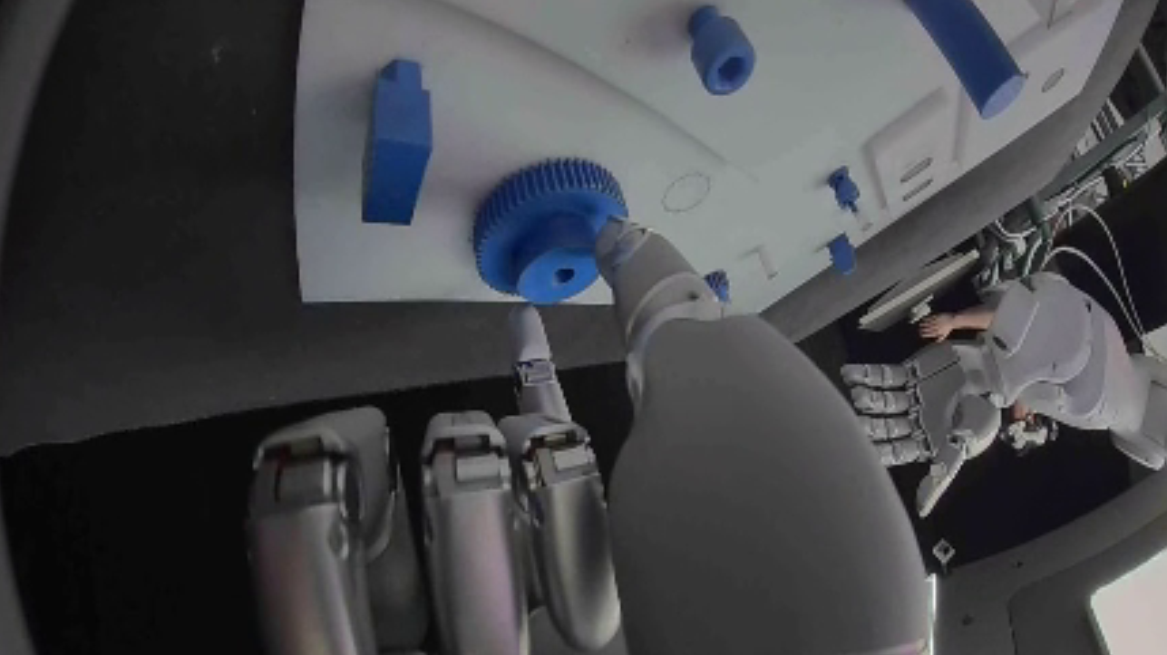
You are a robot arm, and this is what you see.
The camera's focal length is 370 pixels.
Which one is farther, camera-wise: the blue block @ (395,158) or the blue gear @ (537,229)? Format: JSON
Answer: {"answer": "blue gear"}
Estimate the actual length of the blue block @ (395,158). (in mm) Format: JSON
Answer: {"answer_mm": 31}
